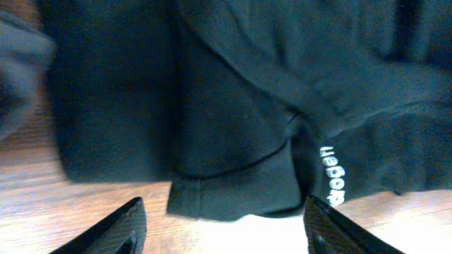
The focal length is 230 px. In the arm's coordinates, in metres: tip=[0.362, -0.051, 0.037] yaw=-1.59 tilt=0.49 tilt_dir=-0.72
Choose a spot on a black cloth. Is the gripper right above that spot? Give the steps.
Black cloth: at (159, 121)
Spot straight below the gripper: (199, 175)
Gap right in the image ~ -0.024 m
Gap up in the image ~ 0.034 m
Image right, in the arm's axes = (cos(yaw), sin(yaw)) = (cos(-1.59), sin(-1.59)) = (-0.019, -1.000)
Image up, in the arm's axes = (-sin(yaw), cos(yaw)) = (1.000, -0.019)
Move = gap right * image right + gap up * image up = -0.024 * (-0.019, -1.000) + 0.034 * (1.000, -0.019) = (0.034, 0.023) m
New position = tip + move = (0.362, -0.051) + (0.034, 0.023) = (0.396, -0.028) m
Length of the move = sqrt(0.034**2 + 0.023**2) = 0.041 m
Lined up (within 0.02 m)? 0.041 >= 0.02, so no
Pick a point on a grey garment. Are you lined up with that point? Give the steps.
Grey garment: at (27, 46)
Spot straight below the gripper: (199, 175)
Gap right in the image ~ -0.081 m
Gap up in the image ~ 0.068 m
Image right, in the arm's axes = (cos(yaw), sin(yaw)) = (cos(-1.59), sin(-1.59)) = (-0.019, -1.000)
Image up, in the arm's axes = (-sin(yaw), cos(yaw)) = (1.000, -0.019)
Move = gap right * image right + gap up * image up = -0.081 * (-0.019, -1.000) + 0.068 * (1.000, -0.019) = (0.070, 0.080) m
New position = tip + move = (0.362, -0.051) + (0.070, 0.080) = (0.432, 0.029) m
Length of the move = sqrt(0.070**2 + 0.080**2) = 0.106 m
Lined up (within 0.02 m)? 0.106 >= 0.02, so no
